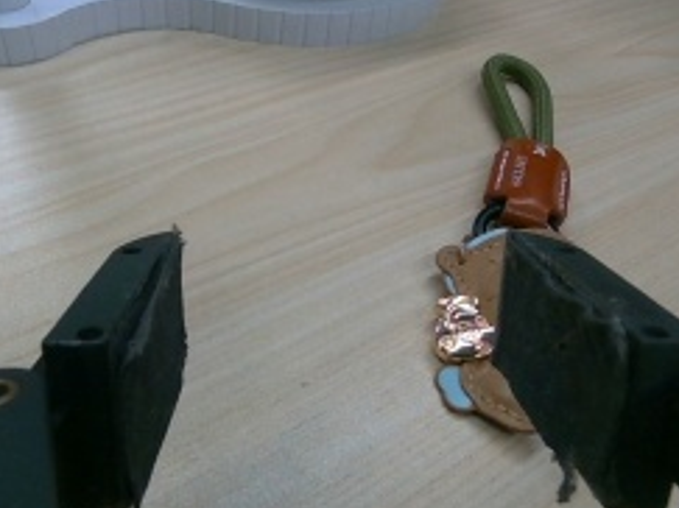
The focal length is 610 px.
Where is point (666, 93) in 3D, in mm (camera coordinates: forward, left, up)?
(271, -141, 70)

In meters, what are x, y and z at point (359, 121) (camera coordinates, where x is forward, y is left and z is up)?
(0.224, -0.007, 0.049)

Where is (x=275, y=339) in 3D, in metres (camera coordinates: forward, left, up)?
(0.153, 0.016, -0.021)

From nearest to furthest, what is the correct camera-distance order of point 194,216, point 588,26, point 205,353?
point 205,353 → point 194,216 → point 588,26

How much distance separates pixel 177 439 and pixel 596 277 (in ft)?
0.30

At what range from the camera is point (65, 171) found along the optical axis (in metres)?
0.18

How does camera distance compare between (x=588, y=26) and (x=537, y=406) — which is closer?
(x=537, y=406)

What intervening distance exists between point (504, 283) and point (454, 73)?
0.18m

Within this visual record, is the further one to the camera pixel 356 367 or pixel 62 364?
pixel 356 367

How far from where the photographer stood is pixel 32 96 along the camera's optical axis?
0.682 feet

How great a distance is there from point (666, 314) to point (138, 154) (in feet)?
0.53

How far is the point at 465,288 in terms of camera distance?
16.2 centimetres

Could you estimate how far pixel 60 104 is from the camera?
207mm

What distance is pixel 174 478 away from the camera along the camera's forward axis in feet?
0.41

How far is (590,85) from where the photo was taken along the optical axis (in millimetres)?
267

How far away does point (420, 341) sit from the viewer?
0.524 ft

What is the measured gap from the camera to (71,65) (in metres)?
0.22

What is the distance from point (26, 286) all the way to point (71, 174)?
4.6 cm

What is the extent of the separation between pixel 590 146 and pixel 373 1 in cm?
11.1

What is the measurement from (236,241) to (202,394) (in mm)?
50

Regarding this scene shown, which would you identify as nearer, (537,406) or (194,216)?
(537,406)

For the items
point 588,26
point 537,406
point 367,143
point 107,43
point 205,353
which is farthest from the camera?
point 588,26

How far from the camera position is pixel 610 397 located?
74 millimetres
